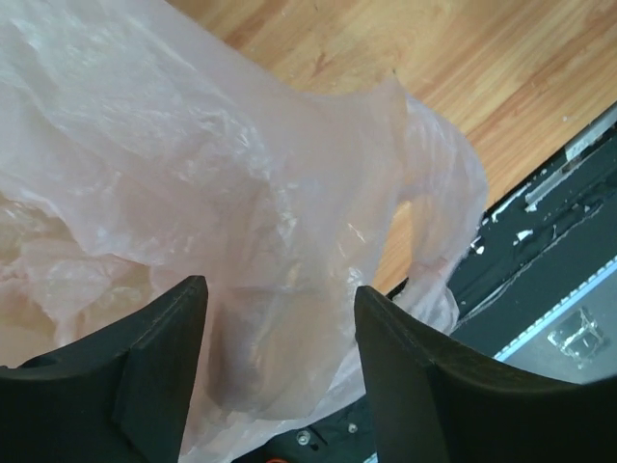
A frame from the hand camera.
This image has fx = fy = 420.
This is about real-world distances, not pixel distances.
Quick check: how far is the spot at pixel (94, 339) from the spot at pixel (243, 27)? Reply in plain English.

Straight-line distance, the spot at pixel (94, 339) to the spot at pixel (243, 27): 33.4 cm.

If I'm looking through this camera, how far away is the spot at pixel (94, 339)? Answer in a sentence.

The spot at pixel (94, 339) has a depth from the camera of 8.5 cm.

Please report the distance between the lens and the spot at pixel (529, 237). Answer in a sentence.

Judging by eye, the spot at pixel (529, 237) is 41.6 cm from the camera.

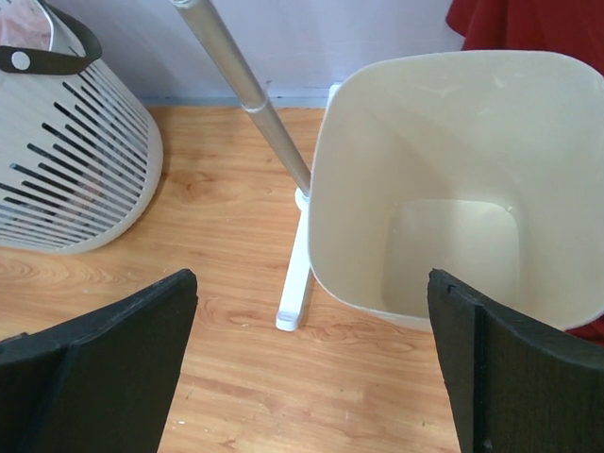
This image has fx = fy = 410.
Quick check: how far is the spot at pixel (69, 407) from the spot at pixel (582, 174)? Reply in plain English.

Straight-line distance, the spot at pixel (69, 407) to the spot at pixel (582, 174): 35.1 cm.

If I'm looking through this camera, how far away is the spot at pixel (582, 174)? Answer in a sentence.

The spot at pixel (582, 174) has a depth from the camera of 30.0 cm.

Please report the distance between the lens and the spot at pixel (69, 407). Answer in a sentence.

Judging by eye, the spot at pixel (69, 407) is 7.8 cm from the camera.

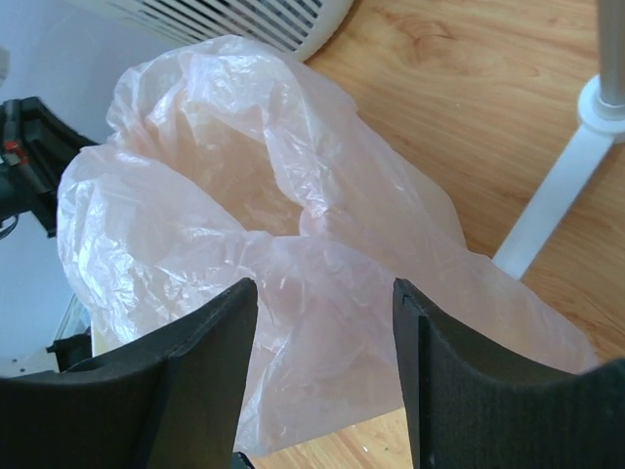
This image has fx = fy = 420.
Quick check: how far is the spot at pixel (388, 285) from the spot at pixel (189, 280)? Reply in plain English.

Straight-line distance, the spot at pixel (388, 285) to the spot at pixel (189, 280): 8.5 cm.

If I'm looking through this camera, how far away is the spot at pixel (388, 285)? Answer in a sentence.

The spot at pixel (388, 285) has a depth from the camera of 17.9 cm.

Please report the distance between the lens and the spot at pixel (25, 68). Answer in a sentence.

Judging by eye, the spot at pixel (25, 68) is 65.4 cm from the camera.

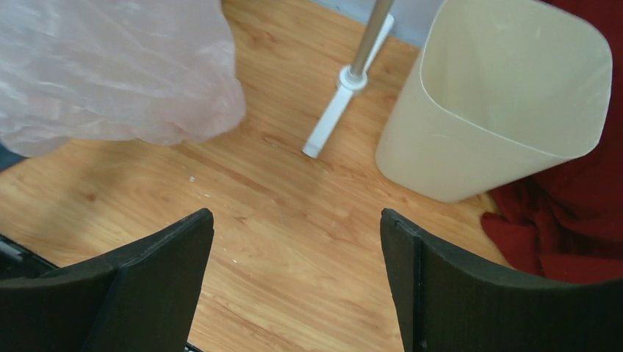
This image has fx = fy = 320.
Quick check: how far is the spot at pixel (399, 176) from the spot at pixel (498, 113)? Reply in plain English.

Straight-line distance, the spot at pixel (399, 176) to the spot at pixel (498, 113): 20.1 cm.

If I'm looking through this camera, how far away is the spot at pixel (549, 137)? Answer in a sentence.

The spot at pixel (549, 137) has a depth from the camera of 40.6 cm.

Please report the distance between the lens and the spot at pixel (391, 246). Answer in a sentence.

Judging by eye, the spot at pixel (391, 246) is 12.9 cm from the camera.

